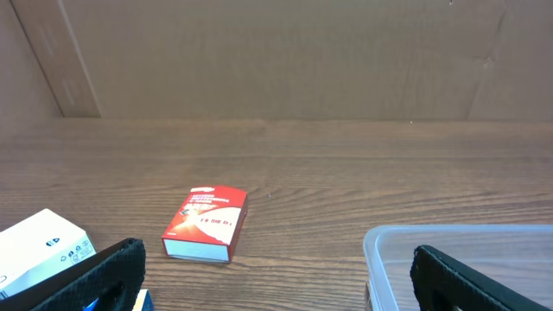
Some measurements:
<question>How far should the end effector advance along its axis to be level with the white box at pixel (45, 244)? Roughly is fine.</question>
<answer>~13 centimetres.</answer>
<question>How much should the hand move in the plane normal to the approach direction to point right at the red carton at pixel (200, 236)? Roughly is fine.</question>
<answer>8 centimetres to the left; 12 centimetres down.</answer>
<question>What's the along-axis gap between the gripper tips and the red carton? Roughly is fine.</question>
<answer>~15 centimetres.</answer>
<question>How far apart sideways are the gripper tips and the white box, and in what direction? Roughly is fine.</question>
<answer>22 centimetres to the left.</answer>
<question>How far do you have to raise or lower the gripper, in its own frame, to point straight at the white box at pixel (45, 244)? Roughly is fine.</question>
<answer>12 centimetres down.</answer>
